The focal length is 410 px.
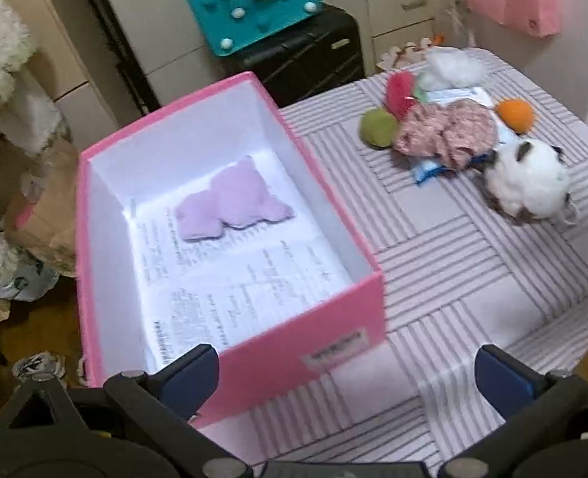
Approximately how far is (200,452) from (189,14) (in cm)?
113.1

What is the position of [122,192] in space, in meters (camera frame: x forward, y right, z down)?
(0.455, -0.202, -0.055)

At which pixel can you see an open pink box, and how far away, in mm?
(333,310), 243 mm

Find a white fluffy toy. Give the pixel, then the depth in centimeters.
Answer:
(530, 182), 31.4 centimeters

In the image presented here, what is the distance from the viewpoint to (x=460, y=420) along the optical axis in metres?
0.301

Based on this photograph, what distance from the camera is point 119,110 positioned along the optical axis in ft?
4.079

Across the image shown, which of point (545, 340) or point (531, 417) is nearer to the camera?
point (531, 417)

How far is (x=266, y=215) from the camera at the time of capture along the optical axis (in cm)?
40.9

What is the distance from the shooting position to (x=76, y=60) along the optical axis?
1020 millimetres

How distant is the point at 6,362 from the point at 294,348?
4.949 feet

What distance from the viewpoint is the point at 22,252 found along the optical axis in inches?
40.63

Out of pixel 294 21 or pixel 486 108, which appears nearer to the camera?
pixel 486 108

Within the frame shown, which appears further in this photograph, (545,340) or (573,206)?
(573,206)

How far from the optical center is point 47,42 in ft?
3.073

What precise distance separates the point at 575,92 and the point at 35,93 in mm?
1507

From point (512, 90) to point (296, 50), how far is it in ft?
1.981

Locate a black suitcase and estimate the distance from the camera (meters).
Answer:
(311, 55), 0.960 meters

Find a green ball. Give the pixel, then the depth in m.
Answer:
(377, 128), 0.434 m

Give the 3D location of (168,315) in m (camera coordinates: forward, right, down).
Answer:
(0.381, -0.121, 0.072)

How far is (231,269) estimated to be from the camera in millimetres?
397

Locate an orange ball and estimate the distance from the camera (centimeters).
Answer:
(516,114), 40.3 centimeters

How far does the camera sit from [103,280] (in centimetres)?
33.2

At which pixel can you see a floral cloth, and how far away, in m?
[444, 132], 0.373 m
